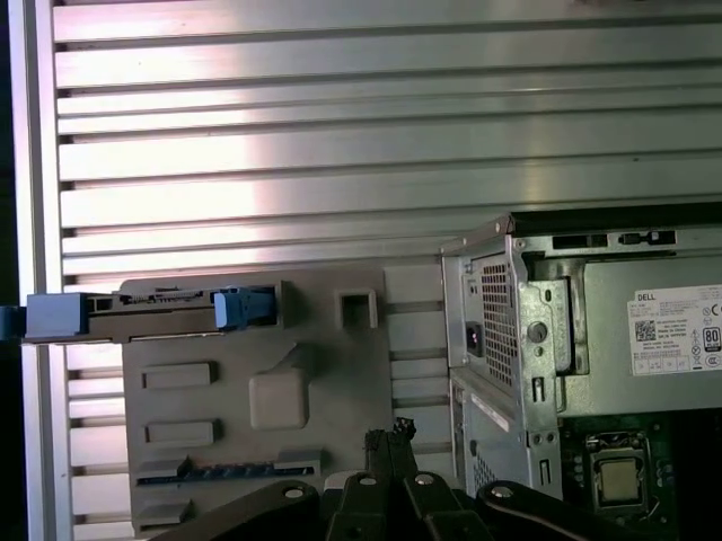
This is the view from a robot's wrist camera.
**Question:** what is distance of point (x=371, y=330) to the camera
I need it in mm. Number only.
**Answer:** 370

**Question:** what is distance of point (x=94, y=51) to the camera
I need it in mm. Number only.
**Answer:** 377

**Question:** what is distance of point (x=267, y=30) to the camera
I need it in mm. Number only.
**Answer:** 378

**Question:** what is distance of point (x=600, y=339) to the camera
I need it in mm. Number only.
**Answer:** 219

**Question:** what is distance of point (x=525, y=88) to the camera
I need it in mm. Number only.
**Answer:** 382

**Question:** what is distance of point (x=467, y=27) to the camera
I need it in mm. Number only.
**Answer:** 380

**Question:** Would point (x=173, y=407) be more than 500 millimeters from the camera in this shot?
**Answer:** no

**Question:** How far is point (x=467, y=27) located from point (x=600, y=339)? I need it in mm. Number only.
**Answer:** 295

